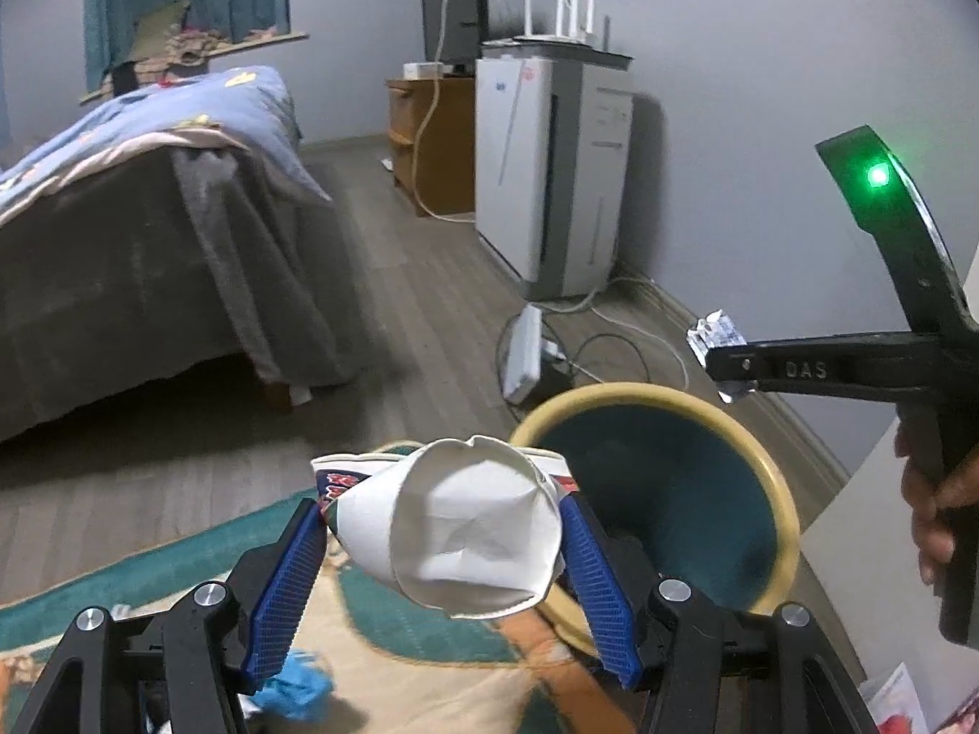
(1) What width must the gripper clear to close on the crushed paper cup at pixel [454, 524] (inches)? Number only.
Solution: 2.2
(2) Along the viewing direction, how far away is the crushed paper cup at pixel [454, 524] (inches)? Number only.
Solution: 4.2
